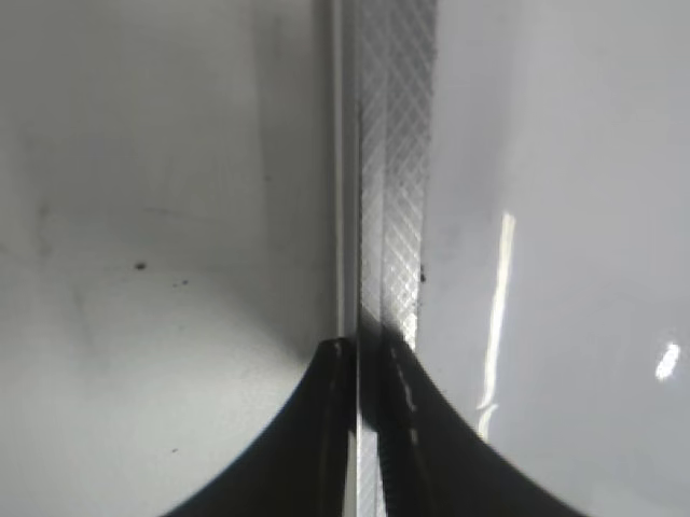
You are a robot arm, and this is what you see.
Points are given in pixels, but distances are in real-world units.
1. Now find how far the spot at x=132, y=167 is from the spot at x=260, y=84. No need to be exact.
Roughly 3 cm
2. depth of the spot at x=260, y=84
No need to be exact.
Roughly 10 cm
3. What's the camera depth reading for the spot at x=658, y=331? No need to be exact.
Roughly 15 cm
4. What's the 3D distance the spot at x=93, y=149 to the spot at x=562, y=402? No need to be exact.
Roughly 14 cm
